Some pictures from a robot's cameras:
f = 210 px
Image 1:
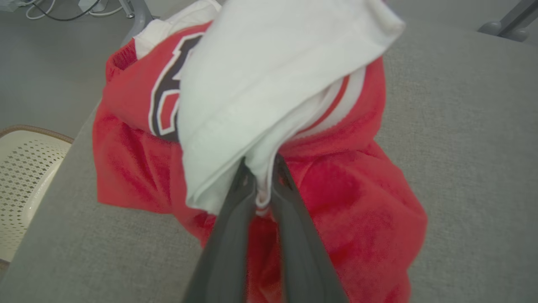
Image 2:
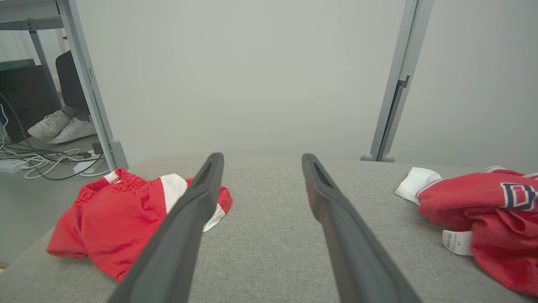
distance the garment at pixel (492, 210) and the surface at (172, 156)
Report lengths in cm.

52.1

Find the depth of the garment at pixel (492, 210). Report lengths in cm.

19.5

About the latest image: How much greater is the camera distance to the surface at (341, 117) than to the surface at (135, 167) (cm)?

22.8

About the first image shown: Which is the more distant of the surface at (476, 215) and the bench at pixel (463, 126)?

bench at pixel (463, 126)

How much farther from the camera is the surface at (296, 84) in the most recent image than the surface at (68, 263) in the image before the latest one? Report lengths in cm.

49.3

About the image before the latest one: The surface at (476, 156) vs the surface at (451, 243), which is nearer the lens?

surface at (451, 243)

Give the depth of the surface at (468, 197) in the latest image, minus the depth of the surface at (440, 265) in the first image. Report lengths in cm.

7.9

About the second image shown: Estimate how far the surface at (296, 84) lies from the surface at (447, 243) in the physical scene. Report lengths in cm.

52.2

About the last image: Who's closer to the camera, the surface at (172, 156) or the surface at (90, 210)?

surface at (90, 210)

